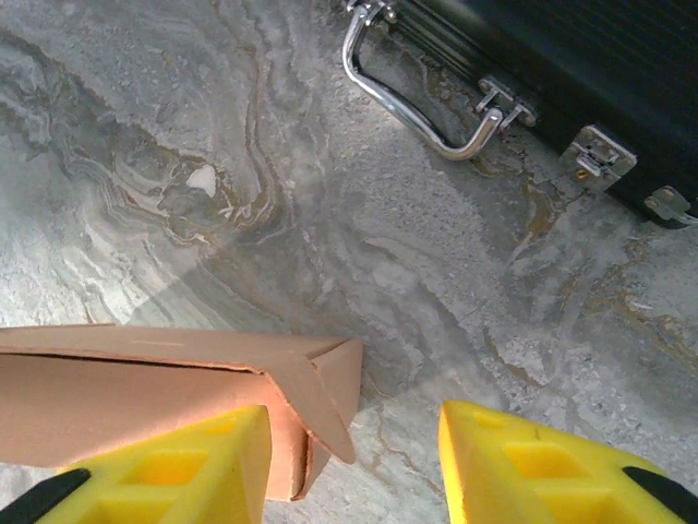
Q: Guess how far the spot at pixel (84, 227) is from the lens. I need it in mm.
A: I'd estimate 275 mm.
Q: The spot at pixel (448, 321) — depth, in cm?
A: The depth is 22.7 cm.
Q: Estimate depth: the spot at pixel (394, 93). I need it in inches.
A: 9.6 in or so.
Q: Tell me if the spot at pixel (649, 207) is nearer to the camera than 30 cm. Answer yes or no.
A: Yes
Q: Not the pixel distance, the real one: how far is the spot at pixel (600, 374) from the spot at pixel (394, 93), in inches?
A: Best guess: 7.3 in.
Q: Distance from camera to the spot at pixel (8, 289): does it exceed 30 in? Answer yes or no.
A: No
